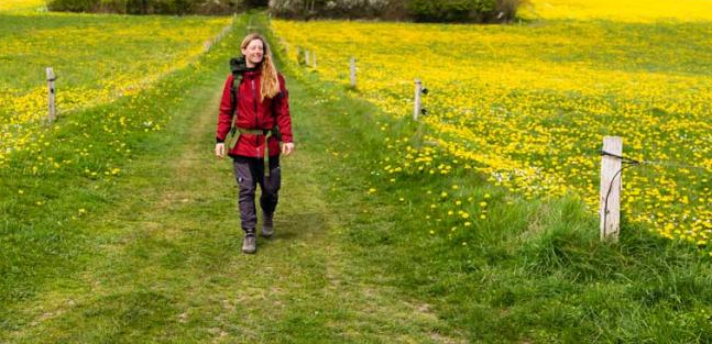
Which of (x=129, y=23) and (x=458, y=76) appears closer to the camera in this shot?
(x=458, y=76)

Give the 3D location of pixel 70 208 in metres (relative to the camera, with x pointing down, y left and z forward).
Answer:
(0.51, 3.93, 8.48)

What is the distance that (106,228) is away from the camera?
314 inches

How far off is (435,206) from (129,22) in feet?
185

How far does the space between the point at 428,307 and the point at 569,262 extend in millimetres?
1661

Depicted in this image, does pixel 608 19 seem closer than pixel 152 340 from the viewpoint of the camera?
No

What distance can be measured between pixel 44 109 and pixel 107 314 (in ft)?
40.3

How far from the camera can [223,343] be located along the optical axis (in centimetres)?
526

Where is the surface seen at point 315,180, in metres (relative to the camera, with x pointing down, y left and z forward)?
(0.14, 0.73, 11.16)

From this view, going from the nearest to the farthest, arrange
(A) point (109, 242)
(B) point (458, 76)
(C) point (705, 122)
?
(A) point (109, 242) → (C) point (705, 122) → (B) point (458, 76)

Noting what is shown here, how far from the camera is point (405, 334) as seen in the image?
18.7ft

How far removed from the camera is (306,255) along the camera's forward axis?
7.55 m

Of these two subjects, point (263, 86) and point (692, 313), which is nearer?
point (692, 313)

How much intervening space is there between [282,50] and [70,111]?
87.7ft

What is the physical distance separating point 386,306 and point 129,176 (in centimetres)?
609

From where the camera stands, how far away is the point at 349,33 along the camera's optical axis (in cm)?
5856

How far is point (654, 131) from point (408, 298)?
13951mm

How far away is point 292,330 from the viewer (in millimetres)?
5588

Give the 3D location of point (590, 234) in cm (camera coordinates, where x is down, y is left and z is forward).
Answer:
(64, -243, 729)

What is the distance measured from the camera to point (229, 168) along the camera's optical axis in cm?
1152

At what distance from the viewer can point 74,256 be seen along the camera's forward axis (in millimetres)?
6947

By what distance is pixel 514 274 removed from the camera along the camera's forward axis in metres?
6.91

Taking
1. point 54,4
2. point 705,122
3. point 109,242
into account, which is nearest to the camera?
point 109,242
